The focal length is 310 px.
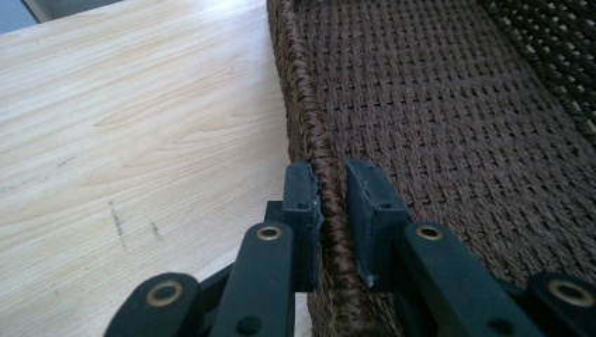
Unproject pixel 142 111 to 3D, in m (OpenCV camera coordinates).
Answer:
(-0.135, -0.050, 0.263)

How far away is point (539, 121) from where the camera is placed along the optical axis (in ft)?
0.90

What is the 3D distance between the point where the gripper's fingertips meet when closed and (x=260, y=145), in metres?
0.14

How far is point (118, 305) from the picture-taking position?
0.18 meters

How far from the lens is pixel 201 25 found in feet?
1.10

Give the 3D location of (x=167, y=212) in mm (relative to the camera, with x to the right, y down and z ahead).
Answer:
(-91, 31, 213)

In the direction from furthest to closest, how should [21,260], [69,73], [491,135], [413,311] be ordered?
[69,73]
[491,135]
[21,260]
[413,311]

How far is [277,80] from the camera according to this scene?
288mm

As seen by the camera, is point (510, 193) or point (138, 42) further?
point (138, 42)

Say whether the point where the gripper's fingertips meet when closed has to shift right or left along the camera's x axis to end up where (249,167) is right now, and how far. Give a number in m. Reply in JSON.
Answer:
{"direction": "left", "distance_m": 0.047}

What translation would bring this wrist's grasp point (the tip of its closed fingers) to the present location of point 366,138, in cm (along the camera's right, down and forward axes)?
(4.5, -3.2, 13.5)

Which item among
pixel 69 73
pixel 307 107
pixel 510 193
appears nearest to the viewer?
pixel 307 107

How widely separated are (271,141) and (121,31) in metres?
0.22

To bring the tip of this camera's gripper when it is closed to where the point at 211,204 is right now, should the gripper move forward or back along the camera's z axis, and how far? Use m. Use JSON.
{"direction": "forward", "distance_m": 0.104}

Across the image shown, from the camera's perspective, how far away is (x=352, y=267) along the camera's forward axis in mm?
87

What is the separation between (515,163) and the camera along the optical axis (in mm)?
247

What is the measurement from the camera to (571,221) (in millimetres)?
220

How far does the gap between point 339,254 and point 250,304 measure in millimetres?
42

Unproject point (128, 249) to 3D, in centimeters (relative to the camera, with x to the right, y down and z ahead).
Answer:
(-11.1, 5.3, 19.8)

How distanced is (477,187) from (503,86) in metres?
0.13

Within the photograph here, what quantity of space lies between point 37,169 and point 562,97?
0.46 m

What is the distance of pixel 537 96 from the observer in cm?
29.1

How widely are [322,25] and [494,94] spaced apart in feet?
0.60

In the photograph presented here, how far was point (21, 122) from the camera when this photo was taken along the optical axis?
0.831ft

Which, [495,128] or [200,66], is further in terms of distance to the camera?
[200,66]

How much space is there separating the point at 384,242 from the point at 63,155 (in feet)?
0.85

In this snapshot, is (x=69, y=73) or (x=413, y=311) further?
(x=69, y=73)
